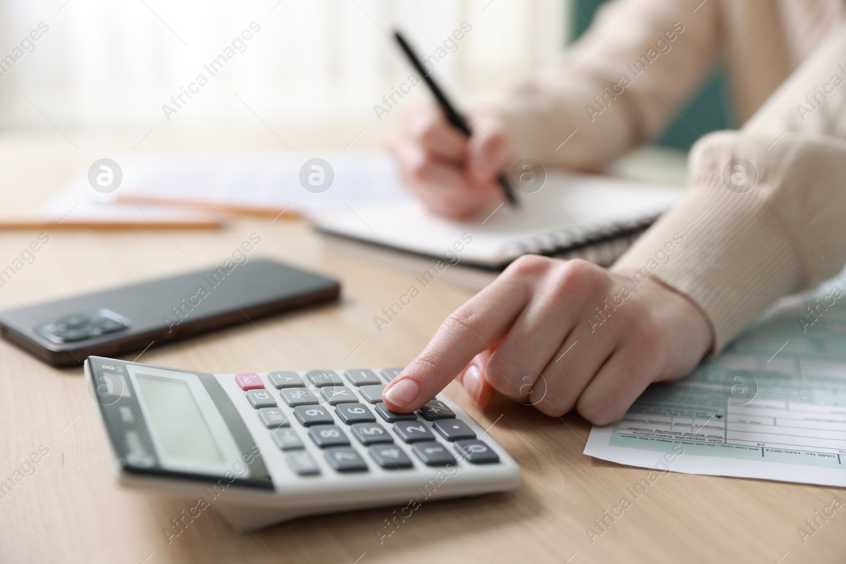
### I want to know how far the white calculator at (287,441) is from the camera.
about 37.9 cm

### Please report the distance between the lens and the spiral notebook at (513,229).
about 61.1 cm

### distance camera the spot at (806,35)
about 75.0 cm

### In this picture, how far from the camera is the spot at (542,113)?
about 76.5 cm

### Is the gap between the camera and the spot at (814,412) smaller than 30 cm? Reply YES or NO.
NO

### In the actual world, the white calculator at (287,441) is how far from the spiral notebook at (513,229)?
about 26.7 cm

